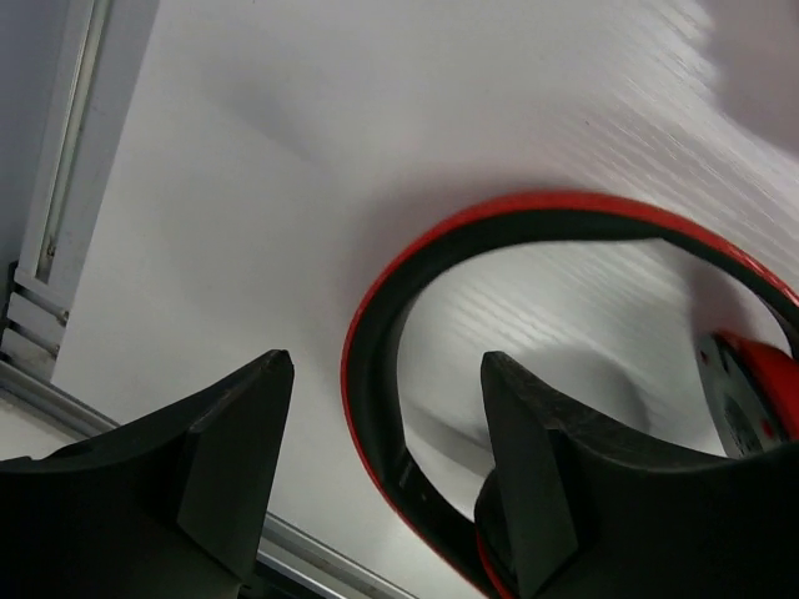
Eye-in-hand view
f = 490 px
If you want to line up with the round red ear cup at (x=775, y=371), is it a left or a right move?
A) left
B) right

B) right

